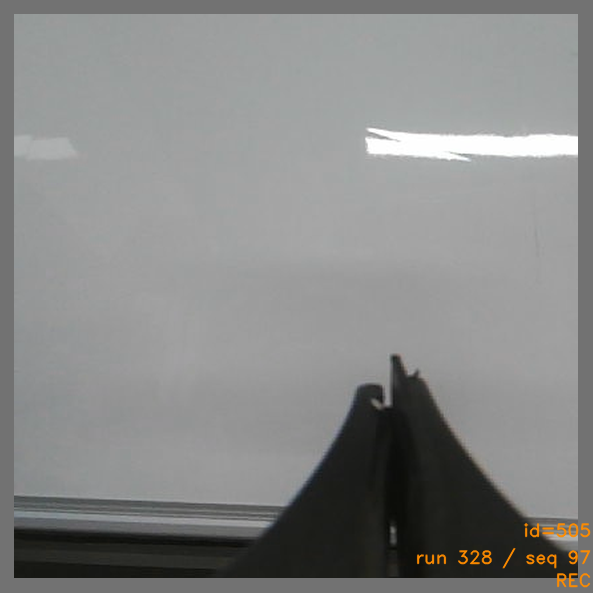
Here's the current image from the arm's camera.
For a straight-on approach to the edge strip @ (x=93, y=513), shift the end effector 17.0 cm left and 20.1 cm down.
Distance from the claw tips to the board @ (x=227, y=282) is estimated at 25.6 cm.
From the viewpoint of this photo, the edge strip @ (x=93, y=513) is 37.8 cm away.
